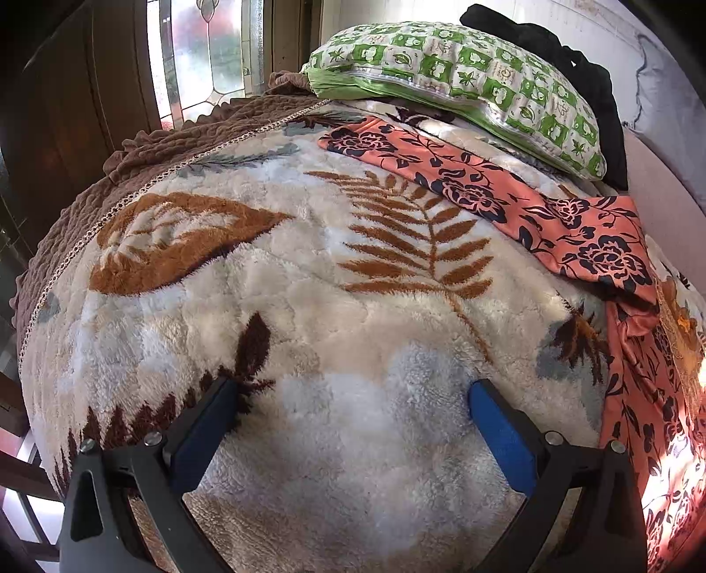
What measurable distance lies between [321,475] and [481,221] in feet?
0.687

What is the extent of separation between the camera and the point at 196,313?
12.3 cm

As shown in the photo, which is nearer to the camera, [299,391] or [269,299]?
[299,391]

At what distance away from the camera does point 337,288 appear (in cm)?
13.7

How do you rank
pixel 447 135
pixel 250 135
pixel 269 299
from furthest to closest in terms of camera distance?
pixel 447 135 > pixel 250 135 > pixel 269 299

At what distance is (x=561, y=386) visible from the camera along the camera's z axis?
0.388 ft

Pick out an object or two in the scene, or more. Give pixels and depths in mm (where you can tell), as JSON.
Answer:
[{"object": "black cloth", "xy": [587, 79]}, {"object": "green checked pillow", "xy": [463, 74]}, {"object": "window", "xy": [202, 49]}, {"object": "leaf-patterned blanket", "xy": [287, 309], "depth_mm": 129}]

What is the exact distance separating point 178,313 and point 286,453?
0.294 ft

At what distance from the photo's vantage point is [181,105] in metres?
0.467

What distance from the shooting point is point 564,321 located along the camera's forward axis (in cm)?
14.4

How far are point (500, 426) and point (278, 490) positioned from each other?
0.086 meters

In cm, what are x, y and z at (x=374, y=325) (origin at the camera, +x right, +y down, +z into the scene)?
(1.0, 1.0, 11.9)

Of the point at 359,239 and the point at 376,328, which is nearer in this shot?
the point at 376,328

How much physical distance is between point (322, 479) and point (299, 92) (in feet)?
1.845

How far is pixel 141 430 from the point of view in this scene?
8.6 cm

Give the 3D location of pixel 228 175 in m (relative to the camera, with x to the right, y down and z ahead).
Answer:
(-0.111, -0.115, 0.205)

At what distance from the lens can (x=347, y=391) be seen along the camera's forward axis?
0.106 meters

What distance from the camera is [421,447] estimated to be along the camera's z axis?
0.299 ft
